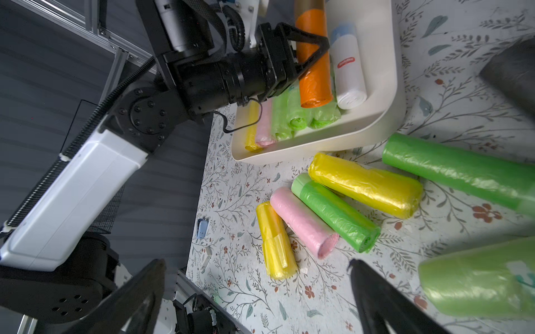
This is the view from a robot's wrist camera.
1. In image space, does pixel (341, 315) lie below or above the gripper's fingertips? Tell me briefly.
Pixel (341, 315) appears below the gripper's fingertips in the image.
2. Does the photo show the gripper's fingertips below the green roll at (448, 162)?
Yes.
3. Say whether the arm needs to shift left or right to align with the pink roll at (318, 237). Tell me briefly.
Right, I think.
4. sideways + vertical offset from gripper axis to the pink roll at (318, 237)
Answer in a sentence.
It's 3.5 inches right and 5.2 inches down in the gripper's frame.
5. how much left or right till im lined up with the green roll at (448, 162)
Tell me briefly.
Approximately 8.0 inches right.
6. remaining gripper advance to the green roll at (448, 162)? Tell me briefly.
Approx. 4.8 inches.
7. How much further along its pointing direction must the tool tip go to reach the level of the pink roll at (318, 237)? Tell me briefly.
5.7 inches.
